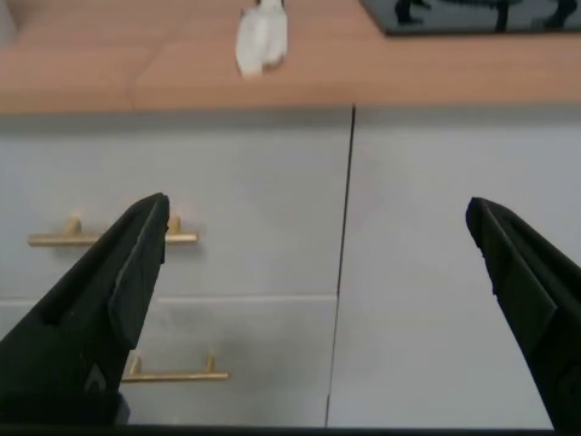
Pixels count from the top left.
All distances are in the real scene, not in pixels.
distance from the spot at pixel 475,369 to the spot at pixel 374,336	22.4 centimetres
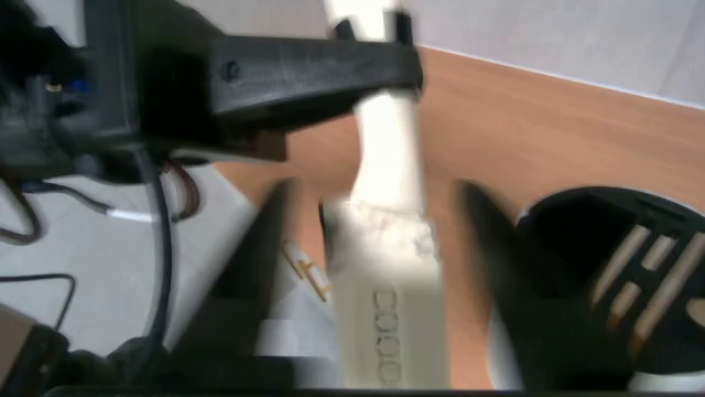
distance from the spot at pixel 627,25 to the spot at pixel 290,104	67.0 centimetres
